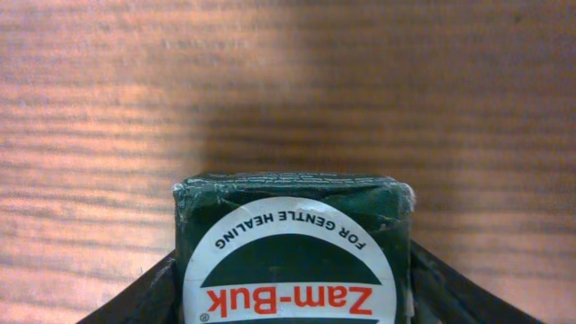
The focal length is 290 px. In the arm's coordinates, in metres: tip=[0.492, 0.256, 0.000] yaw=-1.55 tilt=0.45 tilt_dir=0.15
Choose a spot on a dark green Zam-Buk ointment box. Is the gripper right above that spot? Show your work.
Dark green Zam-Buk ointment box: pixel (292, 239)
Where the gripper would land: (284, 268)
Gap right in the picture ≈ 0.003 m
Gap up in the picture ≈ 0.014 m
Picture right, in the arm's axes = (cos(yaw), sin(yaw)) = (cos(-1.55), sin(-1.55)) = (0.021, -1.000)
Picture up, in the arm's axes = (-sin(yaw), cos(yaw)) = (1.000, 0.021)
Move = gap right × picture right + gap up × picture up = 0.003 × (0.021, -1.000) + 0.014 × (1.000, 0.021) = (0.014, -0.003) m
Target = tip + move = (0.492, 0.256) + (0.014, -0.003) = (0.506, 0.253) m
Length of the move = √(0.014² + (-0.003)²) = 0.014 m
Lined up (within 0.02 m)? 0.014 < 0.02, so yes
